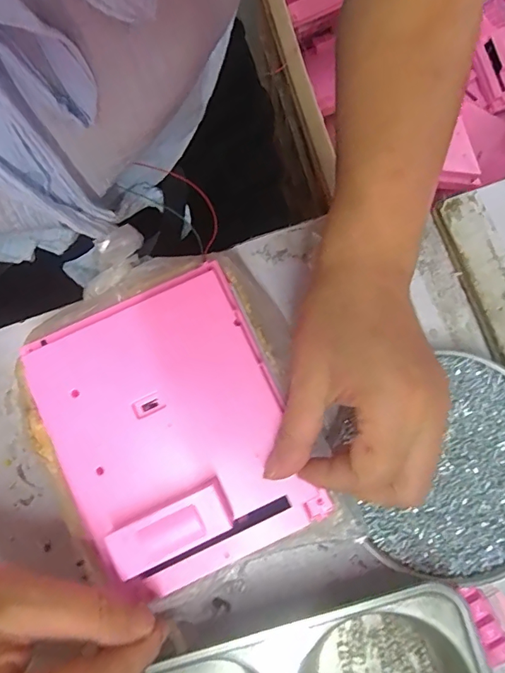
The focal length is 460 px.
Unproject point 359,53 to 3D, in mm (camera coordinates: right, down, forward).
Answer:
(62, -163, 265)

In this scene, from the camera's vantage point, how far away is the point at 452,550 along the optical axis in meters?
0.277

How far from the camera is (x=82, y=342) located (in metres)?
0.260

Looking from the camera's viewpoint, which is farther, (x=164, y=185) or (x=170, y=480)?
(x=164, y=185)

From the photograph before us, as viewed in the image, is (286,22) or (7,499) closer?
(7,499)

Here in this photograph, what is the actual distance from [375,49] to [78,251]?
0.252 m

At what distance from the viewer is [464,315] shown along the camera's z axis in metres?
0.317

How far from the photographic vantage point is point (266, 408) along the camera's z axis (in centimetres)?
25.3

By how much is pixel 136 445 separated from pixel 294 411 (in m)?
0.090

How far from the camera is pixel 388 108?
0.252m

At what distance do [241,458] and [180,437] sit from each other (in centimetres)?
3.5

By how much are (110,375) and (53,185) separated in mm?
116

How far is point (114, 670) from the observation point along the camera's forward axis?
19.7 cm

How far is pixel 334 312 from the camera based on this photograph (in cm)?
22.0

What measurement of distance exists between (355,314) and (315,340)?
2.4 centimetres

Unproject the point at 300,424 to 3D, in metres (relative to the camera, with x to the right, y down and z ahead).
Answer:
(0.024, 0.044, 0.228)

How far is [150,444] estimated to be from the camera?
0.252 m

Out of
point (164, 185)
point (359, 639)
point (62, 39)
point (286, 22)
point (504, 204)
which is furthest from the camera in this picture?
point (286, 22)

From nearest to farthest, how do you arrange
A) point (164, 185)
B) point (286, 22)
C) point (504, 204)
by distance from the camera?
point (504, 204) < point (164, 185) < point (286, 22)

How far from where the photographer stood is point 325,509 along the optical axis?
25.8 cm

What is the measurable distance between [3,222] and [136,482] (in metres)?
0.176

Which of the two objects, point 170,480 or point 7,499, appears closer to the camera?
point 170,480

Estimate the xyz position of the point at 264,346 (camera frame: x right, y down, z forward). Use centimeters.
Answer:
(0.7, 0.6, 27.7)
